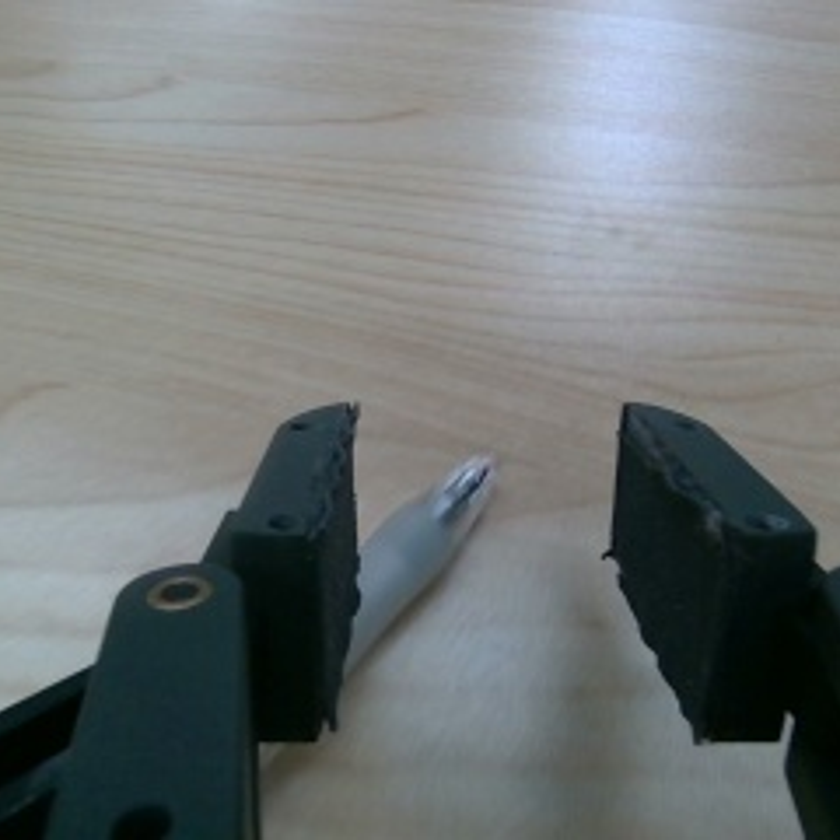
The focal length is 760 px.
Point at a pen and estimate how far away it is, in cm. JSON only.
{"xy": [407, 551], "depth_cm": 11.9}
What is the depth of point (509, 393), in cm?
14.2
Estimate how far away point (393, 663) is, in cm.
11.4
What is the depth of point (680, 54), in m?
0.20
